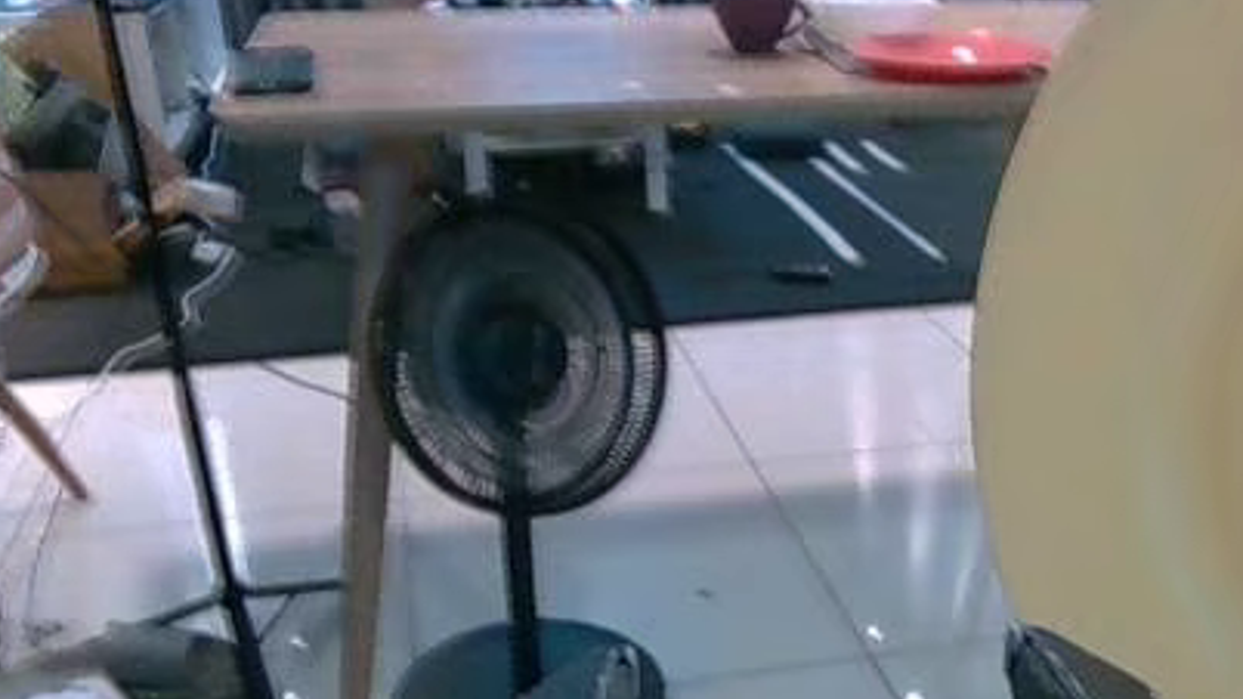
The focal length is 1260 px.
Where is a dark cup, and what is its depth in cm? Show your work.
Location: (756, 10)
Edge pixels: (718, 18), (805, 18)
Size in pixels = 805 - 718 = 87 px
Real size ~ 8.5 cm
Depth = focal length * real size / size in pixels = 1260 * 8.5 / 87 = 123.1 cm
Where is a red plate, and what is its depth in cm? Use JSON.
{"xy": [935, 54], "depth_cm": 112.8}
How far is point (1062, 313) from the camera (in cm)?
20.0
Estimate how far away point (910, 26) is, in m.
1.25
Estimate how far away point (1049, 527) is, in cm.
20.3
